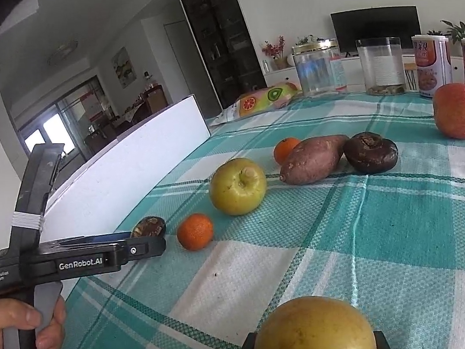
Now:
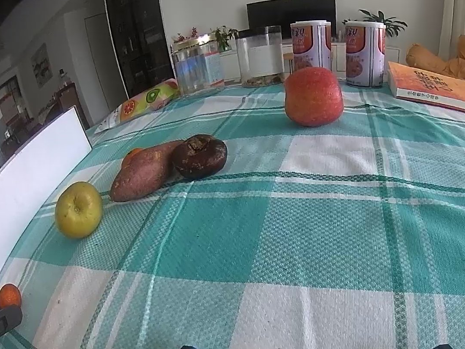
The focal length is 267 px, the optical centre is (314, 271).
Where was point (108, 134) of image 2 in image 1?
[228, 127]
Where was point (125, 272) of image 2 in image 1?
[315, 250]
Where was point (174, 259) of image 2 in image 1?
[373, 243]
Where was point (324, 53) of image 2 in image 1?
[446, 67]
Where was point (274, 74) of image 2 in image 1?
[398, 84]
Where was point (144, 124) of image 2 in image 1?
[270, 120]
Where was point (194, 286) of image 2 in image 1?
[404, 269]
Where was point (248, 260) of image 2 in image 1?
[451, 251]
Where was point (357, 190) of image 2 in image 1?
out of view
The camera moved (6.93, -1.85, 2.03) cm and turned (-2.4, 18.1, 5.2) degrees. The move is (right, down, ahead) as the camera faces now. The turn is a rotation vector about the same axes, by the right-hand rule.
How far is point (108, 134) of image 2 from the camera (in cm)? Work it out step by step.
Match in image 1: (228, 127)
Lens distortion: too large to triangulate
Depth ≈ 35.2 cm
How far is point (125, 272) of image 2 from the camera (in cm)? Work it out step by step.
Match in image 1: (315, 250)
Lens distortion: too large to triangulate
Depth ≈ 14.4 cm
